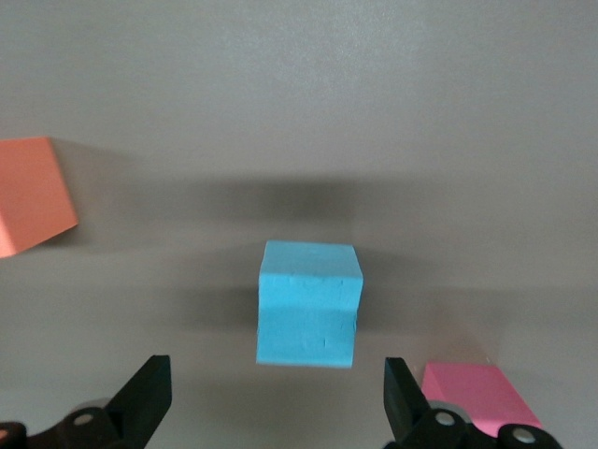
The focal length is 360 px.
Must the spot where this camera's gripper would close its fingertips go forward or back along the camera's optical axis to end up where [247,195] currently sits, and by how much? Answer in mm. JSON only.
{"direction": "forward", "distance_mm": 85}

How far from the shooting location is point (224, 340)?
0.285 metres

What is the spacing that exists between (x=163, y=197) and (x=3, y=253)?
3.65 inches

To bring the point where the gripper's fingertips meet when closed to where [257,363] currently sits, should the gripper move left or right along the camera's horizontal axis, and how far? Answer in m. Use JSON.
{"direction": "left", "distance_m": 0.025}

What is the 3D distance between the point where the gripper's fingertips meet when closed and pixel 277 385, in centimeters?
14.9

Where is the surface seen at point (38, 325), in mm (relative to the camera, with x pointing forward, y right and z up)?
(283, -207, -76)

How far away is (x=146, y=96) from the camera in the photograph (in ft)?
0.755

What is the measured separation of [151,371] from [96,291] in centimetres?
17.3

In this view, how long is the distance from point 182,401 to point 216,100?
0.799 ft

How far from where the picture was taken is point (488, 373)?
11.16 inches

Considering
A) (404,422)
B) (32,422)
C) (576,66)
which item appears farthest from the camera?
(32,422)

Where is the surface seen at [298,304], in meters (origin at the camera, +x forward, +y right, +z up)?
(0.204, -0.002, -0.043)

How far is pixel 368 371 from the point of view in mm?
291

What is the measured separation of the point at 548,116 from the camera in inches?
9.06

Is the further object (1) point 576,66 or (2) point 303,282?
(1) point 576,66

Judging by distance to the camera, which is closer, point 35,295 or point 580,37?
point 580,37

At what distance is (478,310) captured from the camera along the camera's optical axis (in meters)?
0.273

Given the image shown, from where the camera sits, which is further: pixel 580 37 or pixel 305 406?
pixel 305 406

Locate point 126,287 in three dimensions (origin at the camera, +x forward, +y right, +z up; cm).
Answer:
(27.2, -13.2, -4.4)

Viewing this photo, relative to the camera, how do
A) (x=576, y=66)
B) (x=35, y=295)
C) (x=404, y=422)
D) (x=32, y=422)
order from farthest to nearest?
(x=32, y=422)
(x=35, y=295)
(x=576, y=66)
(x=404, y=422)

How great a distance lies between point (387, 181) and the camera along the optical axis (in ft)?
0.802

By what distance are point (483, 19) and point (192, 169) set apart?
0.204 m

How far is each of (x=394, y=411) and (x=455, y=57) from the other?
20.3 cm

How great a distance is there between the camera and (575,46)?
218mm

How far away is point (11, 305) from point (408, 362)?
0.314 m

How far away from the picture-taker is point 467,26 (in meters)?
0.215

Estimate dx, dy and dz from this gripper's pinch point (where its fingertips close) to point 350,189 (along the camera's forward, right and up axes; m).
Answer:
(0.082, 0.044, 0.089)
